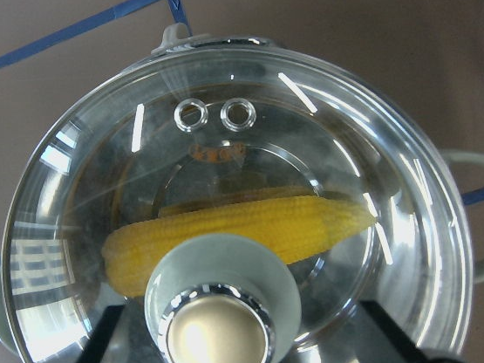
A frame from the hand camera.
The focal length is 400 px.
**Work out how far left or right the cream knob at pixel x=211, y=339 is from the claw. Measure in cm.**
1.1 cm to the left

